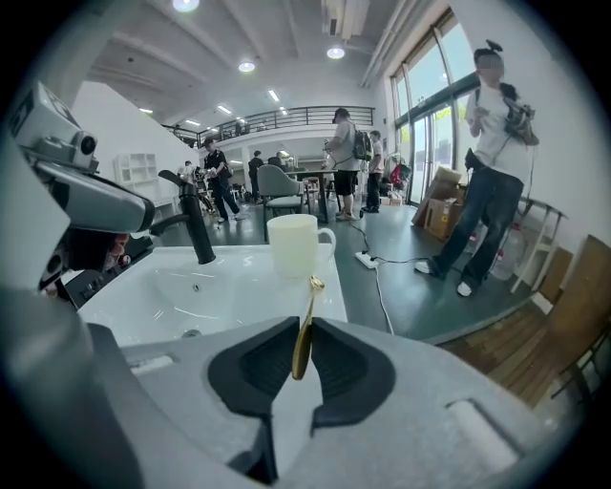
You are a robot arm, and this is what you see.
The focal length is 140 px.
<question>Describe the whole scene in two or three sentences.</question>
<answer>A gripper with black fingertips holds a small gold-coloured utensil in front of a white basin, with a pale mug at the basin's edge and a black faucet on its far side. Part of a robotic arm is visible on the left, and a person in a white T-shirt and dark jeans stands on the right. Behind them, several other people stand around a large, bright room with a green floor, tall windows and a railed upper level.</answer>
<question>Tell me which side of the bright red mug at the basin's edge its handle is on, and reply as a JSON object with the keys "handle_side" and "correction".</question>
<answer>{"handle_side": "right", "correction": "The mug is a pale cream or white colour, not bright red."}</answer>
<question>Find the distance between the cream mug located at x=294, y=245 and the camera. No need to be exact.</question>
<answer>Roughly 0.2 m.</answer>
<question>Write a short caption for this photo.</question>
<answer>Robot gripper holding a gold utensil by a basin</answer>
